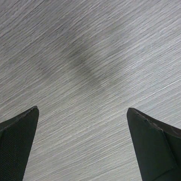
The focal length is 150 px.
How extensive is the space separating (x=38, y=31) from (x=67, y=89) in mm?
74

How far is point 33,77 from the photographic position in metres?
0.179

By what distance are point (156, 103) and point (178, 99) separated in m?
0.029

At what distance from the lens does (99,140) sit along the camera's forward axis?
0.740 ft

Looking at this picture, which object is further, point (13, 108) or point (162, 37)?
point (13, 108)

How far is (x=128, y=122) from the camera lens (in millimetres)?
146

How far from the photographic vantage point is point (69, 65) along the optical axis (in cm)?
17.3

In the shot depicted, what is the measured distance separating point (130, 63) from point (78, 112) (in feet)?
0.305

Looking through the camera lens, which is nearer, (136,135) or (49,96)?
(136,135)

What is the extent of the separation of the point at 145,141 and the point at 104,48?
0.105 meters

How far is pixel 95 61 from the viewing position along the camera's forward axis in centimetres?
17.2

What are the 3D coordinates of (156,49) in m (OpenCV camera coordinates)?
(0.074, -0.046, 0.167)

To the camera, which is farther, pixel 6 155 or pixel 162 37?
pixel 162 37

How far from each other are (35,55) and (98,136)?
144mm

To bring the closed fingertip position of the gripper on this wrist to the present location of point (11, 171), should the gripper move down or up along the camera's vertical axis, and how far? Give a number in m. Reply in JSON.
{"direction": "down", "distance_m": 0.032}

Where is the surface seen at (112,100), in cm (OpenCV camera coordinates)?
(2.8, 1.3, 19.5)

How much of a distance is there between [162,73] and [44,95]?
14.9cm

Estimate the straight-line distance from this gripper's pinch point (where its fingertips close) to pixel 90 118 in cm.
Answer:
6.2

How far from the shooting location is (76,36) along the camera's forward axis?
0.159 meters

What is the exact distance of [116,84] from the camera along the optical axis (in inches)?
7.30

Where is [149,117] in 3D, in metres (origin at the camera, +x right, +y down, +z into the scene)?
(0.045, 0.021, 0.113)

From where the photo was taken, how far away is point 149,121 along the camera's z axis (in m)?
0.104

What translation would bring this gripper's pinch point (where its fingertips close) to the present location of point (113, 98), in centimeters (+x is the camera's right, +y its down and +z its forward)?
(3.7, -0.8, 4.5)

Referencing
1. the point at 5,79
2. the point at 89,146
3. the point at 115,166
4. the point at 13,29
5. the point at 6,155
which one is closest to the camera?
the point at 6,155

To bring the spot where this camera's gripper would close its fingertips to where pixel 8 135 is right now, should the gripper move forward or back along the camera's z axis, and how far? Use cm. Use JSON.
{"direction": "back", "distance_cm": 6.2}

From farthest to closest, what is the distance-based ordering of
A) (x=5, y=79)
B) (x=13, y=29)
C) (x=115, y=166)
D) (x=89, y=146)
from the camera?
(x=115, y=166)
(x=89, y=146)
(x=5, y=79)
(x=13, y=29)

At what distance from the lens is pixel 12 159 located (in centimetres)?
9.2
